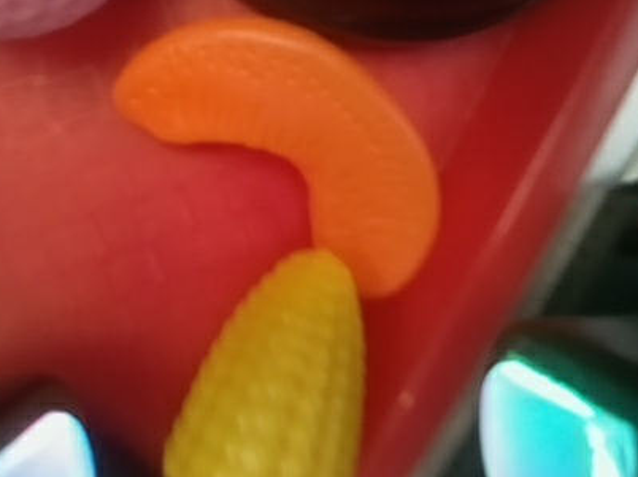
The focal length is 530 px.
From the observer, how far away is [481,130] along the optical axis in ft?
0.326

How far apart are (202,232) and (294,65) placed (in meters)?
0.034

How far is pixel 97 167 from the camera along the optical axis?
8.8 cm

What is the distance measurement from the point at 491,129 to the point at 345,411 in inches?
2.26

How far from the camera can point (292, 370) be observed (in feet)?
0.268

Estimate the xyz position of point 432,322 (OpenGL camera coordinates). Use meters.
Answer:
(0.020, -0.015, -0.095)

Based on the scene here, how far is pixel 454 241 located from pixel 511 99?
29mm

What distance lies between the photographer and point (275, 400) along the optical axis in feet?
0.261

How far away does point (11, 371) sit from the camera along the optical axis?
9.3 centimetres

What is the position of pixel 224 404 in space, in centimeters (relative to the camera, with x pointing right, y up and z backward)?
(-1.4, -2.6, -8.0)

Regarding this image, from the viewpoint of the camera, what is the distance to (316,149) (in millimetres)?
86

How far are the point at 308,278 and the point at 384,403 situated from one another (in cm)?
2.8

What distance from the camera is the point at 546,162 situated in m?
0.092

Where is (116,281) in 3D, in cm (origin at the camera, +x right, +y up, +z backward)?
(-3.7, -0.8, -9.3)

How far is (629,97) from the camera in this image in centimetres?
9.5

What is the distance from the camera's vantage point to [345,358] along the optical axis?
0.087 meters

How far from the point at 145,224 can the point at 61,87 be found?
1.07 inches
